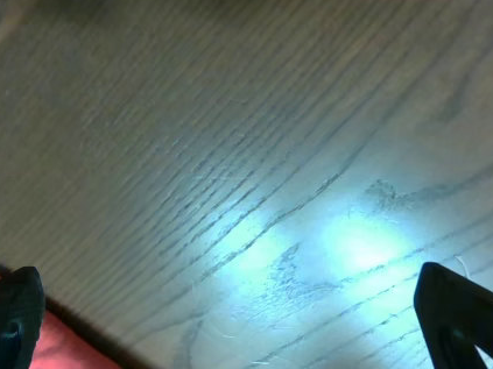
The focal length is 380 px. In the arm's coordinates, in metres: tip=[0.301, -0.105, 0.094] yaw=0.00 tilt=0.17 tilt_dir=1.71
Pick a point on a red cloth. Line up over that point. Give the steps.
Red cloth: at (62, 352)
Where the gripper would land: (232, 172)
Offset right in the picture ≈ -0.105 m
Offset up in the picture ≈ -0.122 m
Picture right, in the arm's axes = (cos(yaw), sin(yaw)) = (cos(0.00), sin(0.00)) = (1.000, 0.000)
Picture up, in the arm's axes = (-sin(yaw), cos(yaw)) = (0.000, 1.000)
Move = offset right × picture right + offset up × picture up = -0.105 × (1.000, 0.000) + (-0.122) × (0.000, 1.000) = (-0.105, -0.122) m
Target = tip + move = (0.301, -0.105) + (-0.105, -0.122) = (0.196, -0.227) m
Length of the move = √((-0.105)² + (-0.122)²) = 0.161 m
Lined up before moving (within 0.02 m)? 0.161 ≥ 0.02, so no
